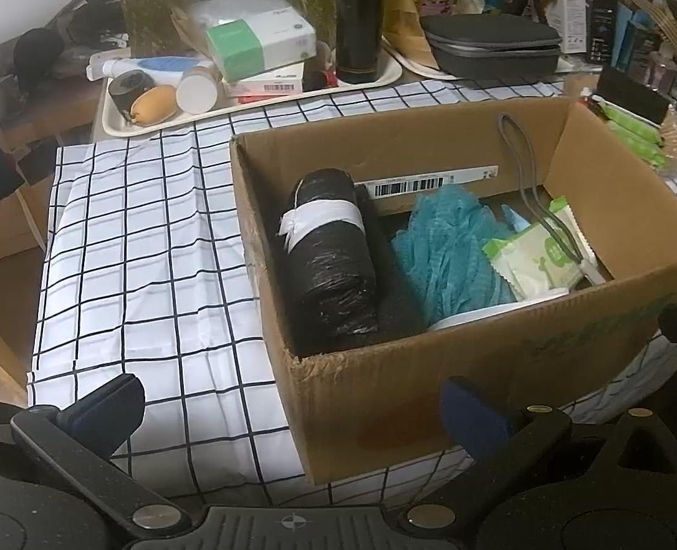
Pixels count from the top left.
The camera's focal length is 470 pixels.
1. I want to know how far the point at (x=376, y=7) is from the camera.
Estimated at 541 millimeters.
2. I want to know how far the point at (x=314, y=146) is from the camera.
Estimated at 282 millimeters.
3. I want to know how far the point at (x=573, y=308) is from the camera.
Estimated at 191 millimeters.
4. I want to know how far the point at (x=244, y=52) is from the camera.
Estimated at 536 millimeters.
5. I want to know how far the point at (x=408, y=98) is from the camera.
Estimated at 600 millimeters.
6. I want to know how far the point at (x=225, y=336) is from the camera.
Estimated at 362 millimeters.
